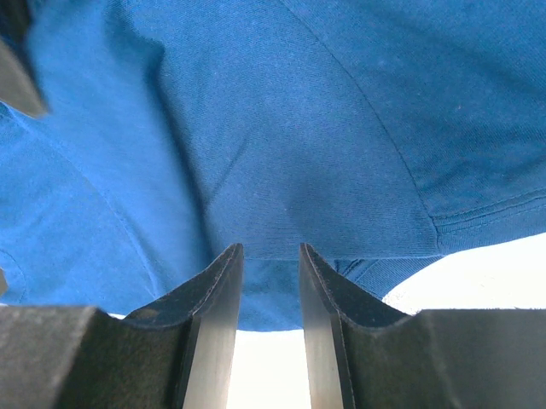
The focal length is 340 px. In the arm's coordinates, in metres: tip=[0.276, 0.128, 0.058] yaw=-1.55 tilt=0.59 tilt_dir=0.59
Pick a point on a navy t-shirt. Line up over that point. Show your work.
Navy t-shirt: at (370, 131)
Spot straight below the gripper: (297, 215)
Gap right in the picture ≈ 0.035 m
Gap up in the picture ≈ 0.048 m
Picture right, in the arm's axes = (cos(yaw), sin(yaw)) = (cos(-1.55), sin(-1.55)) = (0.021, -1.000)
Picture up, in the arm's axes = (-sin(yaw), cos(yaw)) = (1.000, 0.021)
Move = gap right × picture right + gap up × picture up = 0.035 × (0.021, -1.000) + 0.048 × (1.000, 0.021) = (0.049, -0.034) m
New position = tip + move = (0.276, 0.128) + (0.049, -0.034) = (0.325, 0.094) m
Distance to move = √(0.049² + (-0.034)²) = 0.060 m
Already lined up (within 0.02 m)? 0.060 ≥ 0.02, so no
